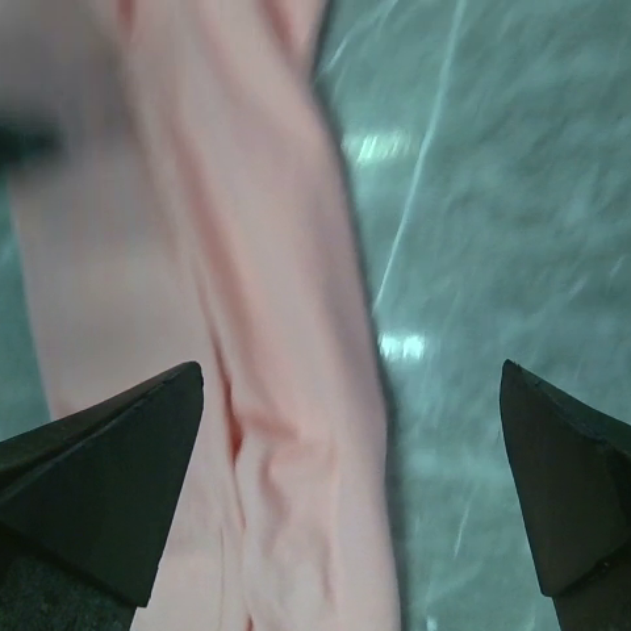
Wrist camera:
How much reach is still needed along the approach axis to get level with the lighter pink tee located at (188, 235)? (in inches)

4.7in

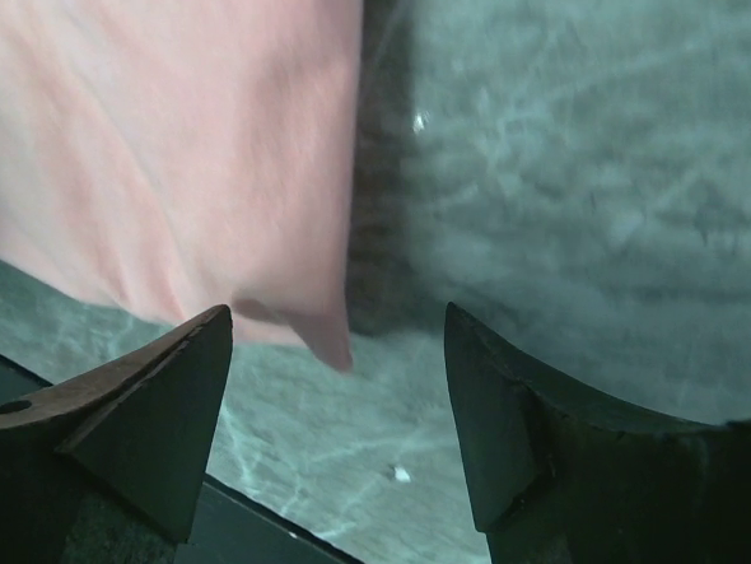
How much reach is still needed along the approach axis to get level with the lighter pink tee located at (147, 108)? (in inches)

2.0in

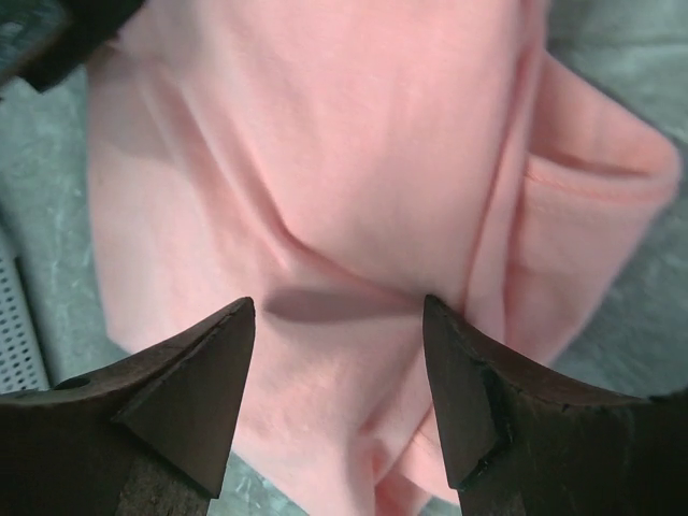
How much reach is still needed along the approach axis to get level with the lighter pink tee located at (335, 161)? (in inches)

1.0in

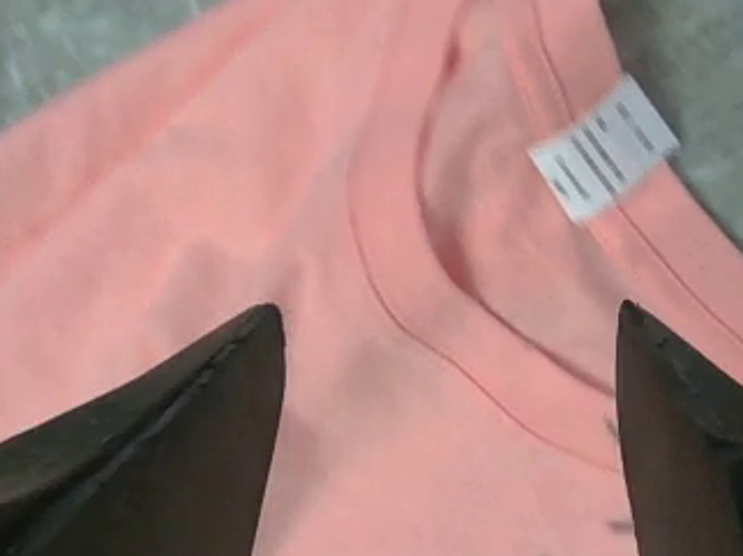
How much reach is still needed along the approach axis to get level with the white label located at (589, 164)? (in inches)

3.8in

